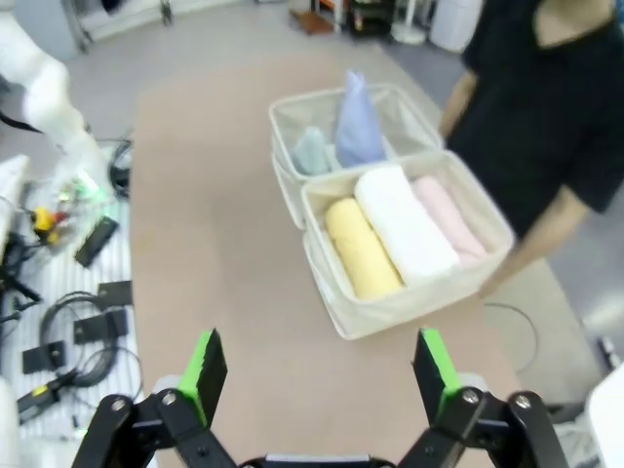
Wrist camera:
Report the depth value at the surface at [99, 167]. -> Approximately 86 cm
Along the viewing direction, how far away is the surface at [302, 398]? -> Approximately 50 cm
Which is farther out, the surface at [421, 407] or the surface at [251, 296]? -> The surface at [251, 296]
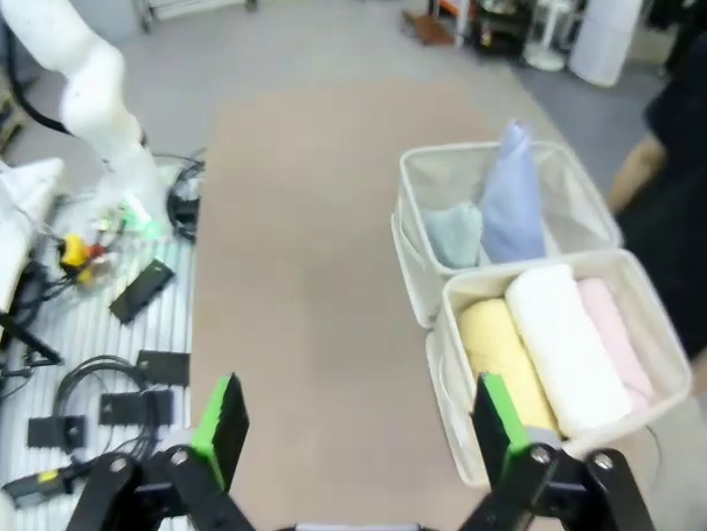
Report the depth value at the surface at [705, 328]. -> Approximately 48 cm
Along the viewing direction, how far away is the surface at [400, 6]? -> Approximately 323 cm
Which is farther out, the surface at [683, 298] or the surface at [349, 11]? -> The surface at [349, 11]
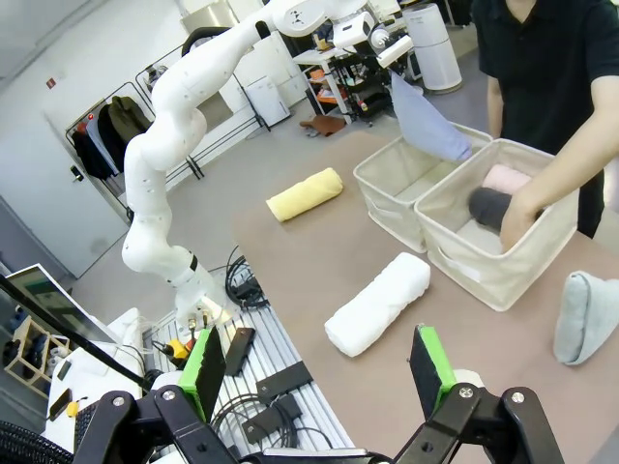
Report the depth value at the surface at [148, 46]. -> Approximately 319 cm
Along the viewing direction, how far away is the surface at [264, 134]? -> Approximately 406 cm
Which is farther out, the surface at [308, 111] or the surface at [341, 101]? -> The surface at [308, 111]
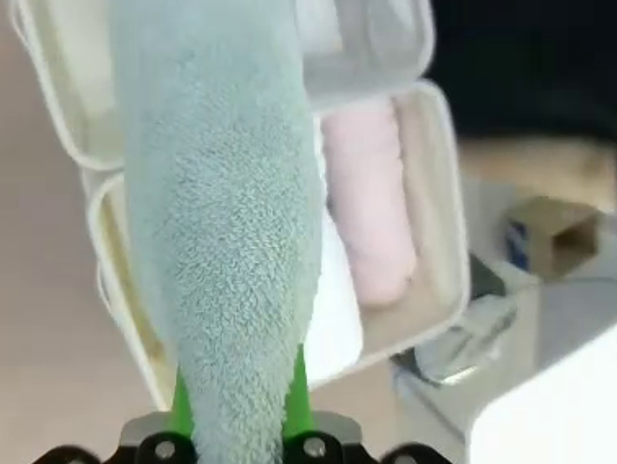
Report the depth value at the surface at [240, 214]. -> Approximately 12 cm
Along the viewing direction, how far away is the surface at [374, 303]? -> Approximately 57 cm
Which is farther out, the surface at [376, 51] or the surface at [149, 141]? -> The surface at [376, 51]
